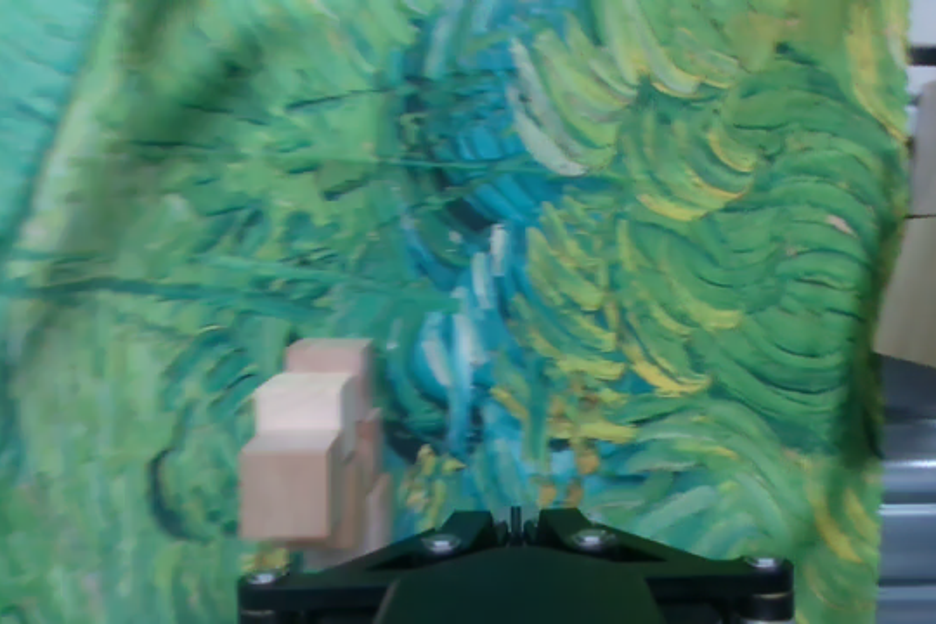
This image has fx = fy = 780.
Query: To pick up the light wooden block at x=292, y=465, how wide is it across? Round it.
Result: approx. 3 cm
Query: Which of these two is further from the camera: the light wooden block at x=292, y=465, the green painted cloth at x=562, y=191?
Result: the green painted cloth
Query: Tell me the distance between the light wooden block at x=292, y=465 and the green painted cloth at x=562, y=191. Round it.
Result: approx. 16 cm
